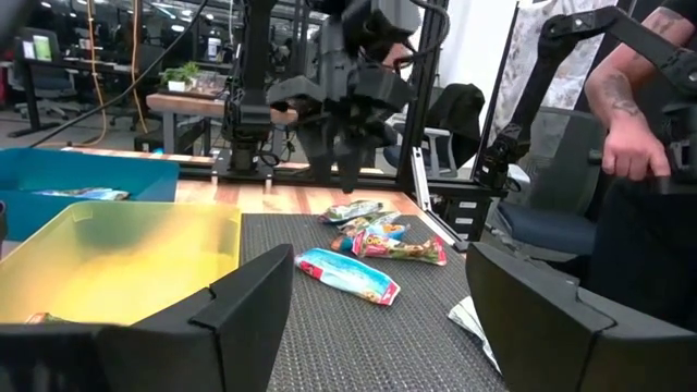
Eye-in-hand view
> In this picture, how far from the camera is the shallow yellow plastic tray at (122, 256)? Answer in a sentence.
The shallow yellow plastic tray has a depth from the camera of 427mm.
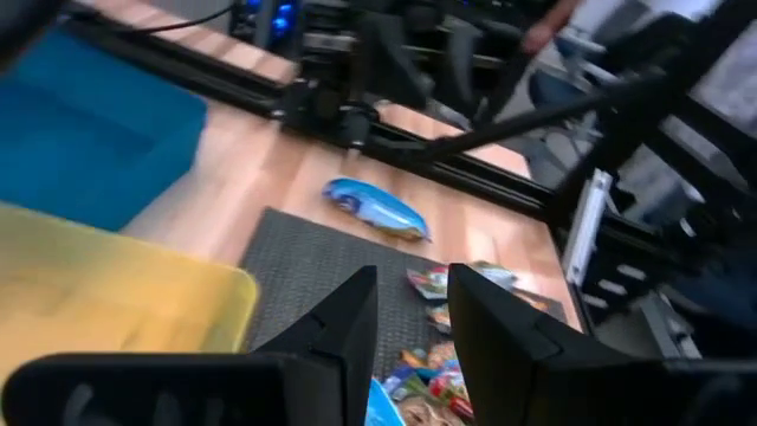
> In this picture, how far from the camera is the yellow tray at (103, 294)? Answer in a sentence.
The yellow tray has a depth from the camera of 275mm.
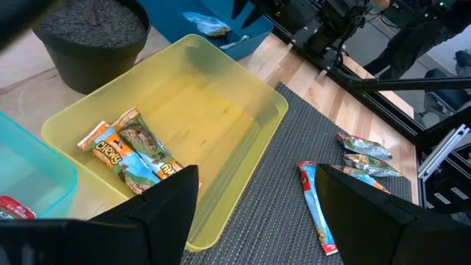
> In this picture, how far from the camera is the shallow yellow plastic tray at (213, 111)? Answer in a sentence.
The shallow yellow plastic tray has a depth from the camera of 385mm.
